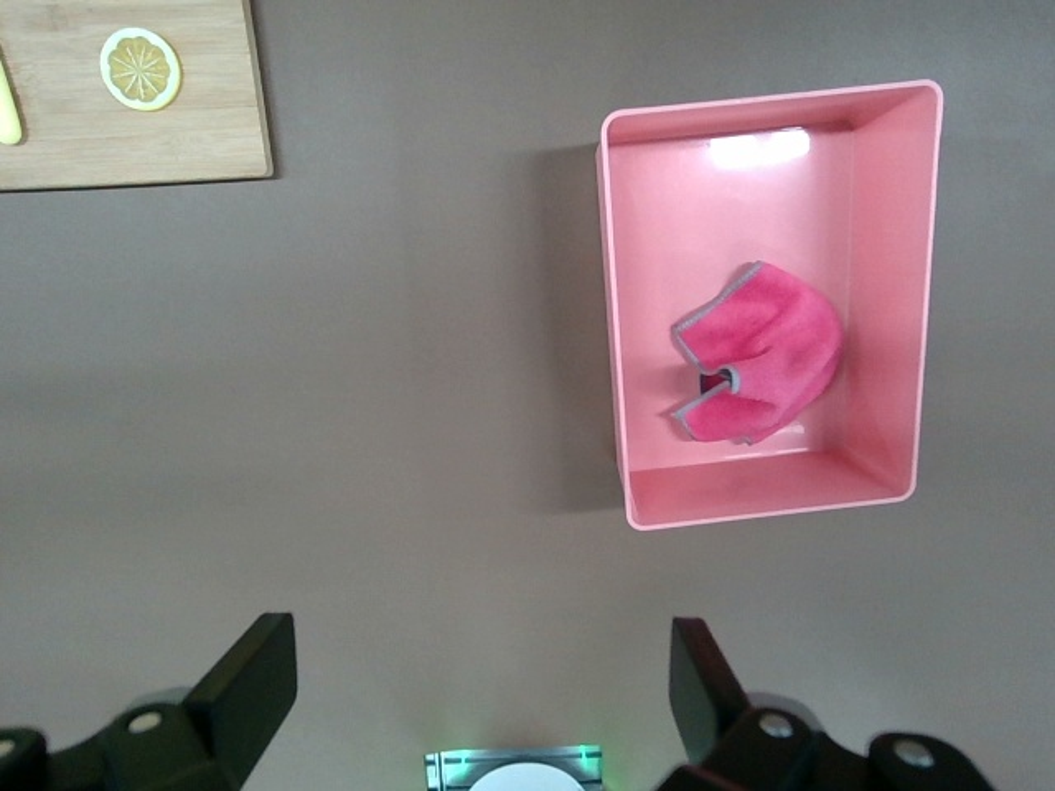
Prompt: Teleop here, how wide is the crimson-pink cloth so I can set the jaws?
Response: approx. 168 millimeters

Prompt: Depth of the wooden board from the viewer?
Response: approx. 510 millimeters

